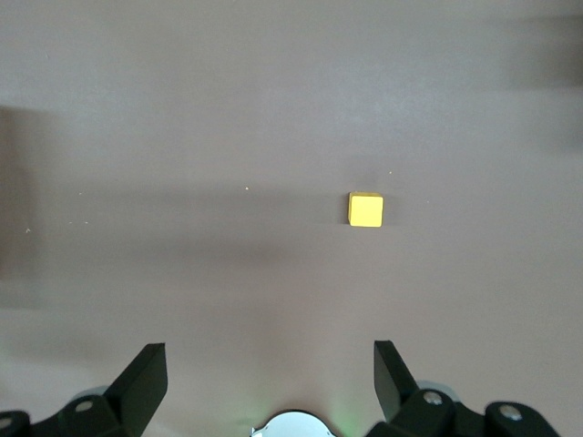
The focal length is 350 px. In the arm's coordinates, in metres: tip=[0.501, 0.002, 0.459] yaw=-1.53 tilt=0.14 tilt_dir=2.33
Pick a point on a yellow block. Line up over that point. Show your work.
Yellow block: at (365, 205)
Where the gripper would land: (312, 199)
Error right in the picture: about 0.088 m
Error up in the picture: about -0.002 m
Picture right, in the arm's axes = (cos(yaw), sin(yaw)) = (cos(-1.53), sin(-1.53)) = (0.041, -0.999)
Picture up, in the arm's axes = (-sin(yaw), cos(yaw)) = (0.999, 0.041)
Move = error right * picture right + error up * picture up = 0.088 * (0.041, -0.999) + (-0.002) * (0.999, 0.041) = (0.002, -0.088) m
New position = tip + move = (0.501, 0.002) + (0.002, -0.088) = (0.503, -0.086) m
Distance to move = sqrt(0.002^2 + (-0.088)^2) = 0.088 m
Lined up before moving (within 0.02 m)? 0.088 >= 0.02, so no
